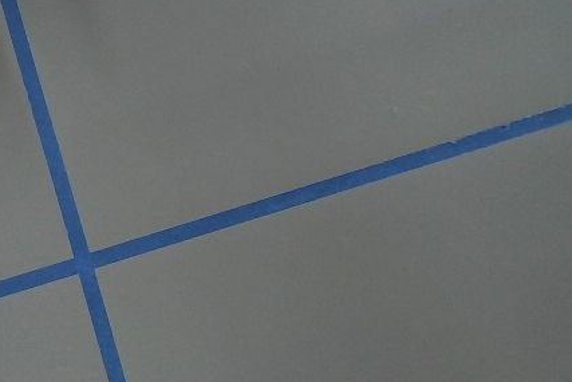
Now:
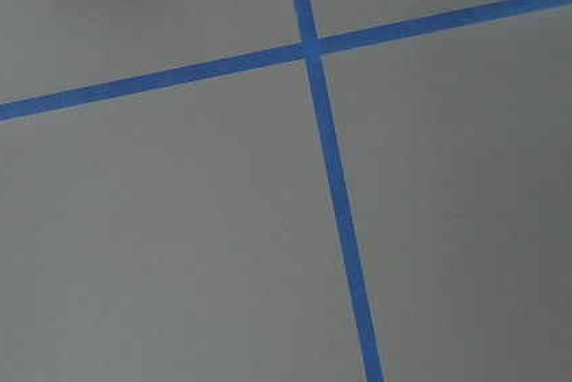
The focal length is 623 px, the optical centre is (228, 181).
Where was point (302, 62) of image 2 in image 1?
[75, 277]
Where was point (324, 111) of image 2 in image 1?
[103, 325]
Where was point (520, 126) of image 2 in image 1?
[300, 321]
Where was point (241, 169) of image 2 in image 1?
out of view
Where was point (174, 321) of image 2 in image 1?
out of view
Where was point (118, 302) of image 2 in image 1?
out of view
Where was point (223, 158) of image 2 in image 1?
out of view
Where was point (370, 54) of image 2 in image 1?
[143, 263]
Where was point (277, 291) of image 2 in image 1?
out of view
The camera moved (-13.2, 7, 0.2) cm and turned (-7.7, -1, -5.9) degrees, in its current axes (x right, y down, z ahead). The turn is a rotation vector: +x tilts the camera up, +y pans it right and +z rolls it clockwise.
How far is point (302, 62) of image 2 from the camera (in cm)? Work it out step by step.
Same point in image 1: (75, 277)
Lens distortion: small
With the camera's turn undone = (75, 277) rotated by (7.7, 1, 5.9) degrees = (83, 177)
Parallax in x = 83 − 302 = -219 px
Pixels from centre = 83 − 228 = -145 px
Depth = (focal length × move right − pixels from centre × move ahead) ÷ parallax = (623 × (-13.2) − (-145) × 0.2) ÷ (-219) = (-8223.6 − (-29)) ÷ (-219) = -8194.6 ÷ (-219) = 37.4 cm
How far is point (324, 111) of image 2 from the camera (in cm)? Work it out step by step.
Same point in image 1: (103, 325)
Lens distortion: small
With the camera's turn undone = (103, 325) rotated by (7.7, 1, 5.9) degrees = (107, 226)
Parallax in x = 107 − 324 = -217 px
Pixels from centre = 107 − 228 = -121 px
Depth = (focal length × move right − pixels from centre × move ahead) ÷ parallax = (623 × (-13.2) − (-121) × 0.2) ÷ (-217) = (-8223.6 − (-24.2)) ÷ (-217) = -8199.4 ÷ (-217) = 37.8 cm
